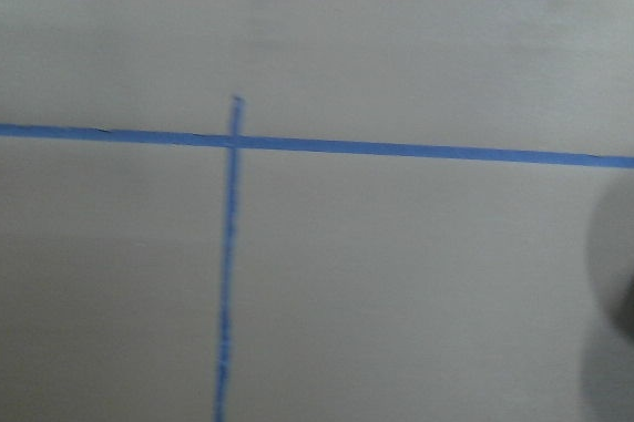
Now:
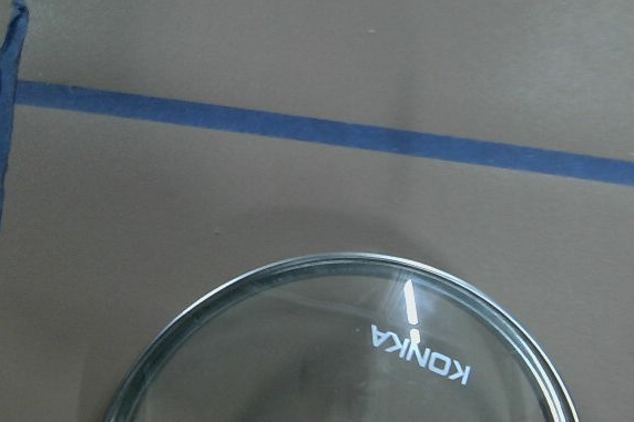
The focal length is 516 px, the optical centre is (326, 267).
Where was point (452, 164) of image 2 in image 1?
[453, 160]
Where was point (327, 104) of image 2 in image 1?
[390, 135]
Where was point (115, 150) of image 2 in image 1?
[289, 166]
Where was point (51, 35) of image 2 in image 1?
[251, 111]
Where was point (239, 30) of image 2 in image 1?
[344, 101]
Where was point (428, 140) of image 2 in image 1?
[440, 149]
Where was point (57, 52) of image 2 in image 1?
[255, 120]
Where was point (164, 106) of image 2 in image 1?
[311, 143]
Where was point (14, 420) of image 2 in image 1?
[252, 304]
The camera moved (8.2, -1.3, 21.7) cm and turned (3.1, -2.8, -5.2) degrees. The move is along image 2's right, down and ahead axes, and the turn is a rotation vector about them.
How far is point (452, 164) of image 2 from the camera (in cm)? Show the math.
Match in image 1: (453, 160)
Lens distortion: small
Corrected for the turn = (453, 160) rotated by (-3.1, 2.8, 5.2) degrees = (487, 201)
Shift in y = 201 − 164 = 37 px
Pixels from centre = 201 − 267 = -66 px
Depth = (focal length × move down − pixels from centre × move ahead) / shift = (516 × (-1.3) − (-66) × 21.7) / 37 = (-670.8 − (-1432.2)) / 37 = 761.4 / 37 = 20.6 cm
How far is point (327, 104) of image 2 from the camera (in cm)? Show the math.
Match in image 1: (390, 135)
Lens distortion: small
Corrected for the turn = (390, 135) rotated by (-3.1, 2.8, 5.2) degrees = (425, 171)
Shift in x = 425 − 327 = 98 px
Pixels from centre = 425 − 326 = 99 px
Depth = (focal length × move right − pixels from centre × move ahead) / shift = (516 × 8.2 − 99 × 21.7) / 98 = (4231.2 − 2148.3) / 98 = 2082.9 / 98 = 21.3 cm
